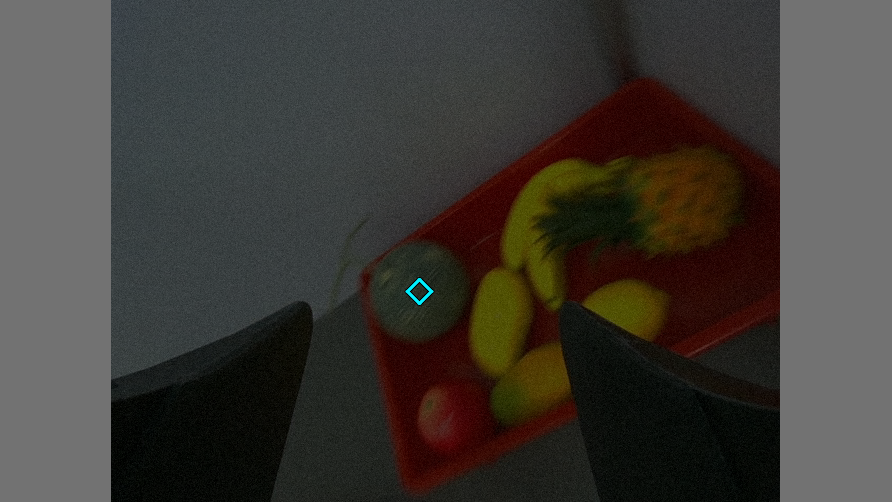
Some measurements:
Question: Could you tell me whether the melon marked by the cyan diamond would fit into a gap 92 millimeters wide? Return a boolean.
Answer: false

